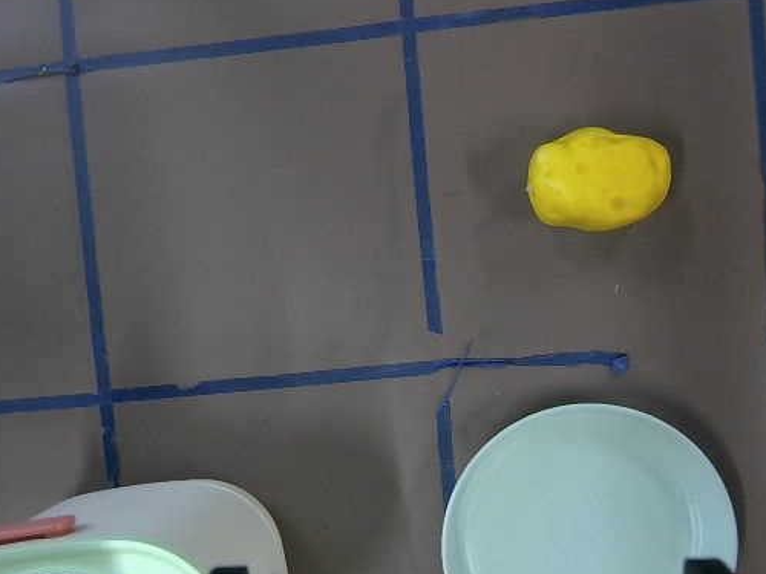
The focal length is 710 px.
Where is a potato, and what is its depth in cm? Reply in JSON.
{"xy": [598, 179], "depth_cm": 43.3}
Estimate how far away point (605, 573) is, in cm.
49.6
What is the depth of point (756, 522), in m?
0.50
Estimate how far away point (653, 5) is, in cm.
47.8
